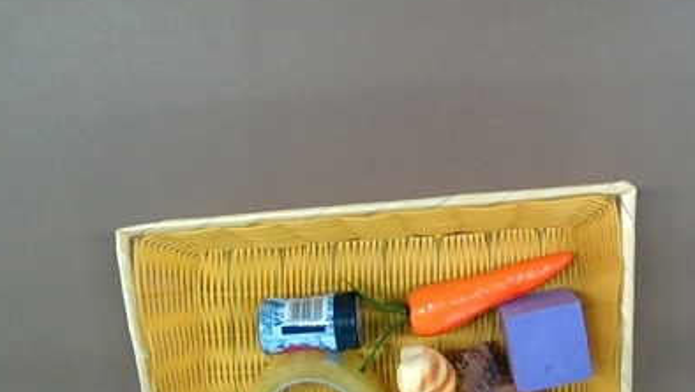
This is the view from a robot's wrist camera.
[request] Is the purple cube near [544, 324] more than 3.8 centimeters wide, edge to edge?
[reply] yes
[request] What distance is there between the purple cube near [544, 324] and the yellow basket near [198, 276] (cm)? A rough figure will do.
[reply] 29 centimeters
